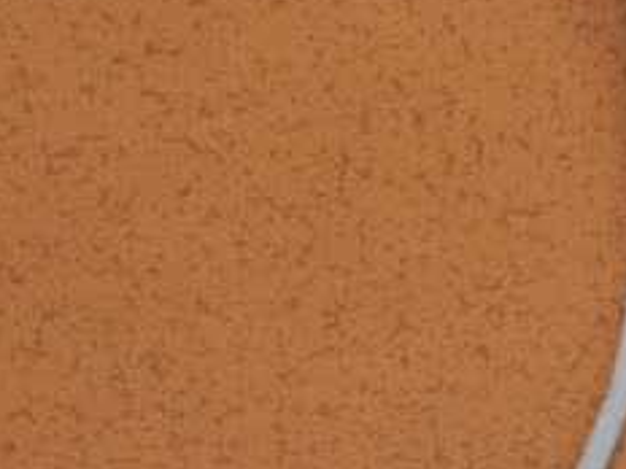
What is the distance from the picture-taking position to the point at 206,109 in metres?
0.168

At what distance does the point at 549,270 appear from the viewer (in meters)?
0.171

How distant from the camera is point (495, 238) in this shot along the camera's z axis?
0.558 ft

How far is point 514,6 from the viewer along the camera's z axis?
0.162 m

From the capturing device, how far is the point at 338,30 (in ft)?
0.539

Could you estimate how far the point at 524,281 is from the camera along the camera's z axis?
172 millimetres

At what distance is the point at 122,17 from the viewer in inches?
6.52
